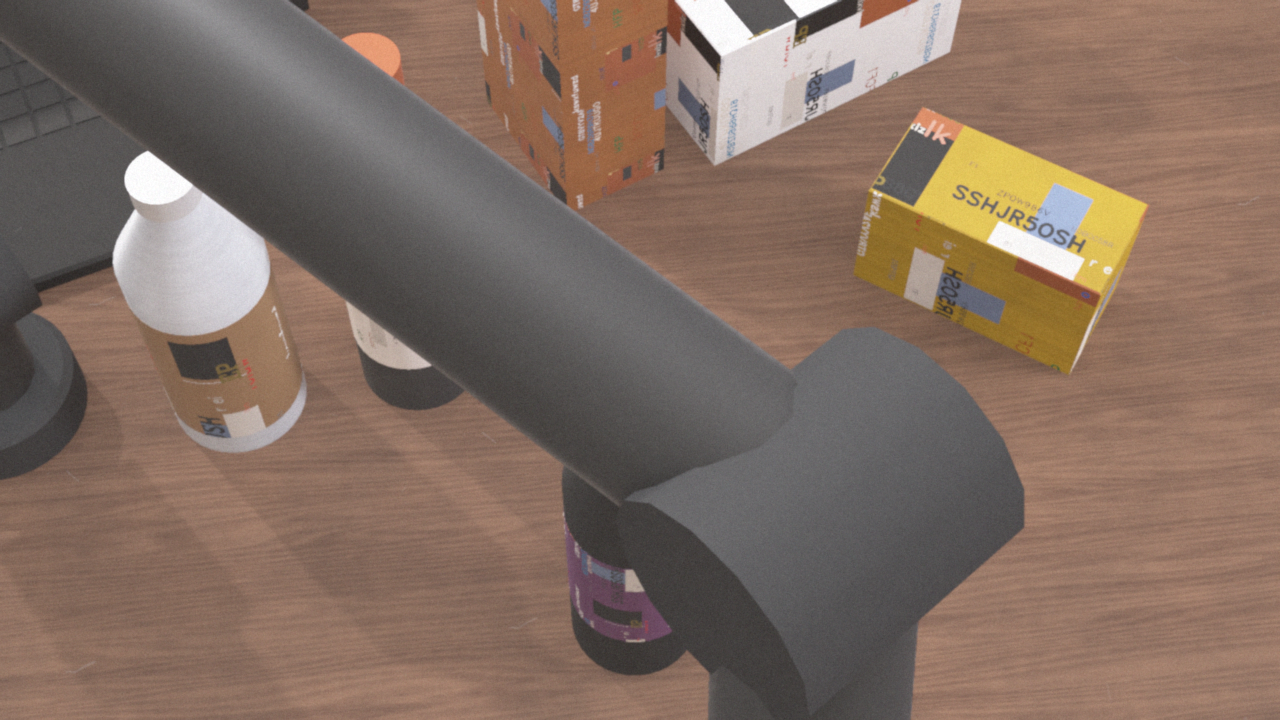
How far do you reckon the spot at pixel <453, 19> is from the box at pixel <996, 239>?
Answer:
Measured point to point, the spot at pixel <453, 19> and the box at pixel <996, 239> are 36.2 centimetres apart.
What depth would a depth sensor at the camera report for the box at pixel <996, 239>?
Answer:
The camera is separated from the box at pixel <996, 239> by 87.2 centimetres.
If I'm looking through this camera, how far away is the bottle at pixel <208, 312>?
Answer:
In camera coordinates, the bottle at pixel <208, 312> has a depth of 79.0 centimetres.
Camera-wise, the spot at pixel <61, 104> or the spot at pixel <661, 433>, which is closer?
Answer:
In this photo, of the spot at pixel <61, 104> and the spot at pixel <661, 433>, the one closer to the camera is the spot at pixel <661, 433>.
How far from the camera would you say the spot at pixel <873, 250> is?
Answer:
The distance from the camera to the spot at pixel <873, 250> is 92.5 centimetres.
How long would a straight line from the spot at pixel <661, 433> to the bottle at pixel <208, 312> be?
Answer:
Taking depth into account, the spot at pixel <661, 433> and the bottle at pixel <208, 312> are 44.0 centimetres apart.
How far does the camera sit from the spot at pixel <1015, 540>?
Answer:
From the look of it, the spot at pixel <1015, 540> is 87.0 centimetres from the camera.
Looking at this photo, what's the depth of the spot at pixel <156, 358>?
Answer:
Measured from the camera, the spot at pixel <156, 358> is 83.5 centimetres away.
